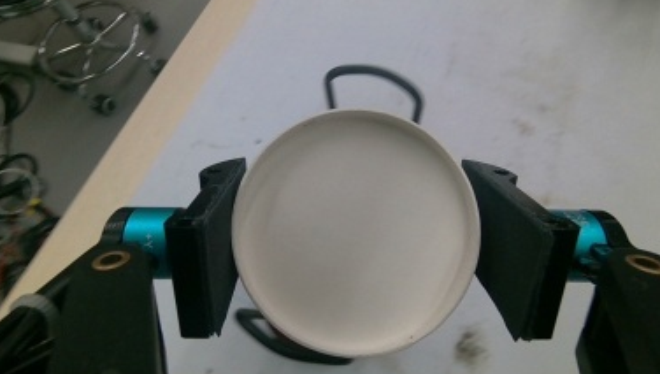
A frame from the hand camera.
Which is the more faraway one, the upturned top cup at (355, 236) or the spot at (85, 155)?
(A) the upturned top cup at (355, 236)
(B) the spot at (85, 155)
B
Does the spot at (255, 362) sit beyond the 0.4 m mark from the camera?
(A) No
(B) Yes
A
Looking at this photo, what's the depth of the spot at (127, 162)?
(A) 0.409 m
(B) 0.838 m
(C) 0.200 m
A
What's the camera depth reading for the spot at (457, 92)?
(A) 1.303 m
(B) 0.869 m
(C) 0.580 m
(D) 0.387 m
D
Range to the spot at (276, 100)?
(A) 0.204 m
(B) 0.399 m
B
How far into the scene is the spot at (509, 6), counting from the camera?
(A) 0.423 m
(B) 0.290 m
A
